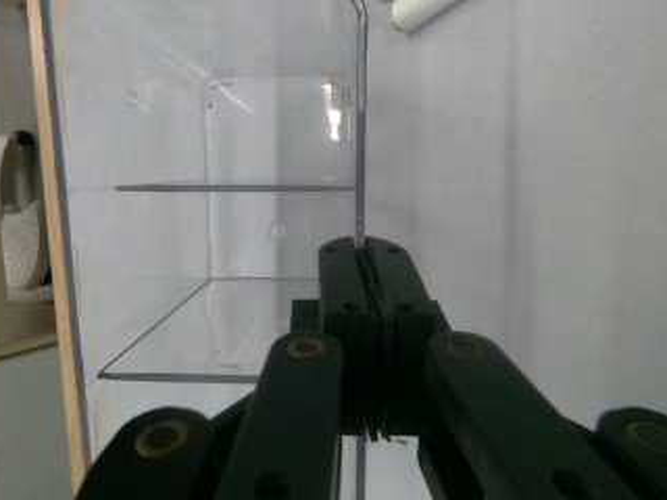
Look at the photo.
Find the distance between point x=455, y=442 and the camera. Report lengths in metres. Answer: 0.067 m
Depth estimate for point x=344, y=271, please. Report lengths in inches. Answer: 3.9 in
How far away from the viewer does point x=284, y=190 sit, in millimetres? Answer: 197 mm
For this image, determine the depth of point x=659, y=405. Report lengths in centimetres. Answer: 13.9 cm
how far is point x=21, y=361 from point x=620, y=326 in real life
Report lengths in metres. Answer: 1.451 m
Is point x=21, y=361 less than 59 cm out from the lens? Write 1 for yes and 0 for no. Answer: 0
